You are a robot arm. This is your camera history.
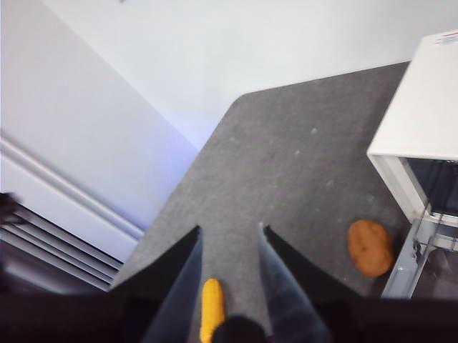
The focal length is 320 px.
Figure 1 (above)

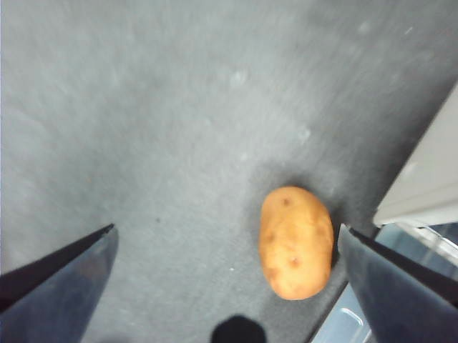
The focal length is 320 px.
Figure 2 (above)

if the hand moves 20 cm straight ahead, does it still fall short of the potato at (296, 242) Nope
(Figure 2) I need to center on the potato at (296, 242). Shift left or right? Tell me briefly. Right, I think.
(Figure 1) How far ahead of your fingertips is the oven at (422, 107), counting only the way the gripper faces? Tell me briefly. Close to 25.3 cm.
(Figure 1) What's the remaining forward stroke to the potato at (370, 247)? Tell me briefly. 27.5 cm in the pointing direction.
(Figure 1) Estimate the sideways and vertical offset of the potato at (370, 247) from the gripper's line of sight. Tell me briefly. Move the gripper 19.4 cm right and 19.8 cm down.
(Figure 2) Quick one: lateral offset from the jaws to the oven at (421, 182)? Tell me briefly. Best guess: 12.5 cm right.
